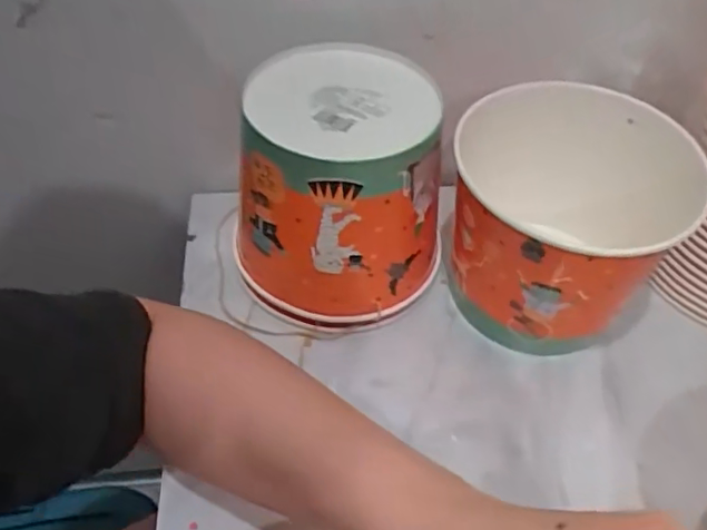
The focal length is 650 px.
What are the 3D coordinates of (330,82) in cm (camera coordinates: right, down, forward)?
(-1.6, -12.6, 45.2)

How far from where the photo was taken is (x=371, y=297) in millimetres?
464

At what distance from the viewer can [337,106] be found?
17.31 inches

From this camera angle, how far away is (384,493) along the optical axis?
25.0cm

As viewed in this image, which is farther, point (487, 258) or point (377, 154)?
point (487, 258)

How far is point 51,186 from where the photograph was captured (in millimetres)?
569

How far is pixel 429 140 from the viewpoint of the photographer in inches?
15.66

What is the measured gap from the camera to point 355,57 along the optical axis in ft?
1.543

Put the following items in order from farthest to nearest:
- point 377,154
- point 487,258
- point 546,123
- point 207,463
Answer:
point 546,123 > point 487,258 > point 377,154 > point 207,463

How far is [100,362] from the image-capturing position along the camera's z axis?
1.092 feet

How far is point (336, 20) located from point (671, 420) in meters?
0.384

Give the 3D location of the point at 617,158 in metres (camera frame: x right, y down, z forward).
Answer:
(0.197, -0.079, 0.480)

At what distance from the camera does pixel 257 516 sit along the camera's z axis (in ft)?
1.298

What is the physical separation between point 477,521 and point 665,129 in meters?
0.346

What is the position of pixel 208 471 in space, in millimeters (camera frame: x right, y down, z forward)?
(-74, 106, 335)

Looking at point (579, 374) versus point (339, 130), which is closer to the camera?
point (339, 130)

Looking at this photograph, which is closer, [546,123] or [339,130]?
[339,130]

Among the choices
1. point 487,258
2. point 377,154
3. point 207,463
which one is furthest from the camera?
point 487,258

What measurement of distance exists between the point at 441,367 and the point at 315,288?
4.24 inches

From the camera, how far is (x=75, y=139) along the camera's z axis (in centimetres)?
54.6

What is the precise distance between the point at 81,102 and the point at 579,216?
0.407 m

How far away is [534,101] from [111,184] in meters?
0.362

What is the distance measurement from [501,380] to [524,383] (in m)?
0.017
